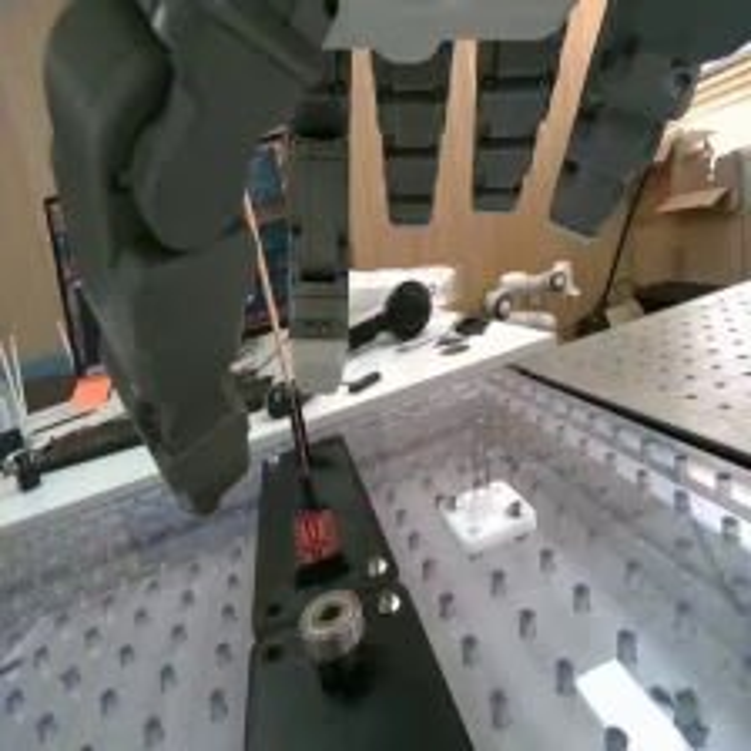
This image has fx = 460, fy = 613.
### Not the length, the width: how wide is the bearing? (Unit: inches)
0.9 inches.

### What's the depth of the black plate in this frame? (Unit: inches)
6.3 inches.

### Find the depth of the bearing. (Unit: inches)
6.4 inches.

